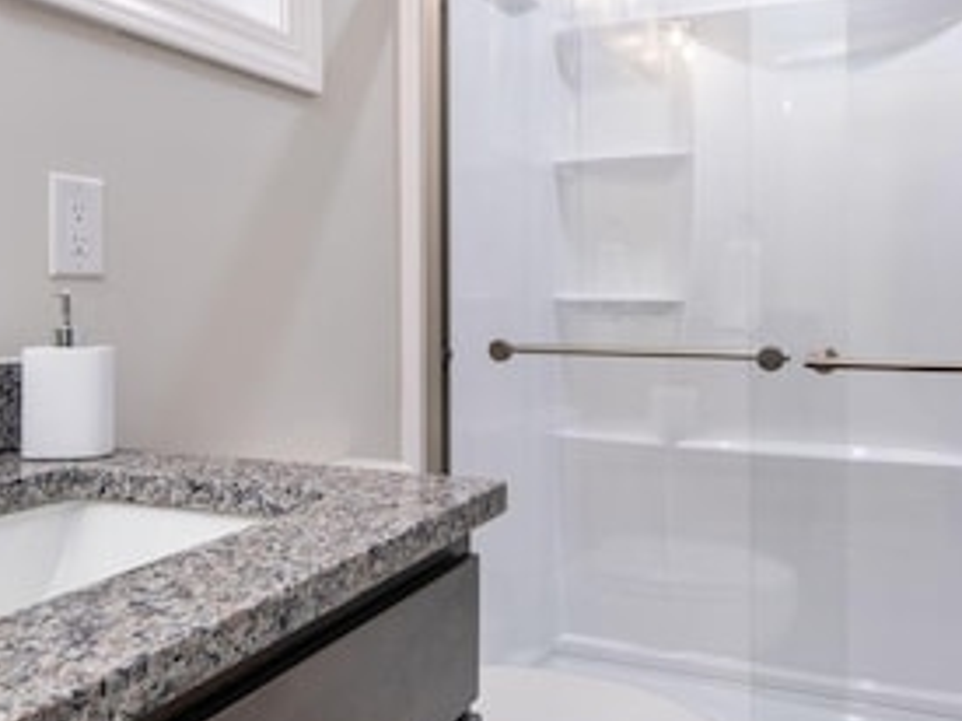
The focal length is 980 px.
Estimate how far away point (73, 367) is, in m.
1.036
